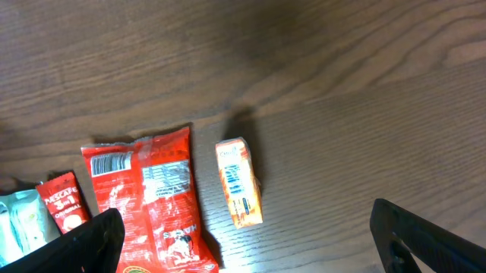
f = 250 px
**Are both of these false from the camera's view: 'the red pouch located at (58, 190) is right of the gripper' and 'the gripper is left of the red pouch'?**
Yes

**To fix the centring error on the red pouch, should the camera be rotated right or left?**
Left

